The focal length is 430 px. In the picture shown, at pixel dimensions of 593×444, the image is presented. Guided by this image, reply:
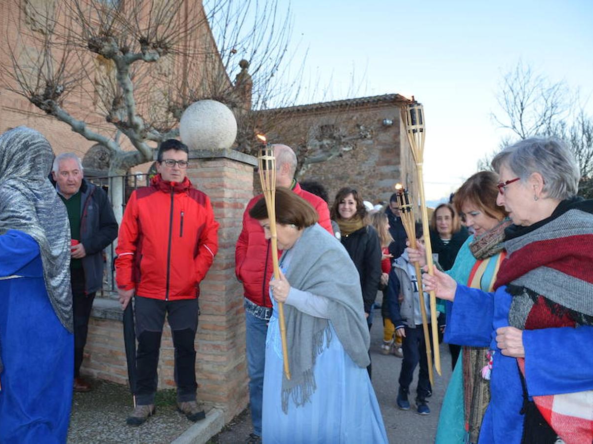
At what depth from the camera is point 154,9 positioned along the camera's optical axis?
6801 millimetres

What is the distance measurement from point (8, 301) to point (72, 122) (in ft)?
20.3

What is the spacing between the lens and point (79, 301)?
3.93 metres

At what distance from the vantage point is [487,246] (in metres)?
2.23

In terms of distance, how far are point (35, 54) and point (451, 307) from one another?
15.7 m

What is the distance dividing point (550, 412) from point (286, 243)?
1.53 meters

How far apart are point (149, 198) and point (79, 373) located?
2105 mm

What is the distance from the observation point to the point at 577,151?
70.5ft

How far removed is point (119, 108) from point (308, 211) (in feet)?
21.8

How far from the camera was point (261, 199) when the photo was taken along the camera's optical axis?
2.74m

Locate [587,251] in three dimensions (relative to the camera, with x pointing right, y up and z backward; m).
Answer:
(1.04, -0.11, -1.54)

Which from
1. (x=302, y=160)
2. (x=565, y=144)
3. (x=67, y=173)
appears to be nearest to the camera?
(x=565, y=144)

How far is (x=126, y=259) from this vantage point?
3342 millimetres

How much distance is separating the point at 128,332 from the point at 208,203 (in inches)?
50.5

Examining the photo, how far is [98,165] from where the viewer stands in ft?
53.1

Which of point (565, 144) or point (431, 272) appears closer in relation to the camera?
point (565, 144)

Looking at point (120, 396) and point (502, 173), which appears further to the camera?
point (120, 396)

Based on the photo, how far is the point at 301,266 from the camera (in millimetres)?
2496

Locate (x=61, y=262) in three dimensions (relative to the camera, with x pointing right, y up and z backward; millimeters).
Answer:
(-1442, -247, -2617)

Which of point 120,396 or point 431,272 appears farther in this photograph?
point 120,396

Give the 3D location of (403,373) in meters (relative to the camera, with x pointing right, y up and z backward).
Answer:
(1.11, -1.56, -4.40)

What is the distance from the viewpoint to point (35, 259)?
2480 millimetres

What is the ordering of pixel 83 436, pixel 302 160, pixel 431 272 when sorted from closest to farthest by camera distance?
1. pixel 431 272
2. pixel 83 436
3. pixel 302 160
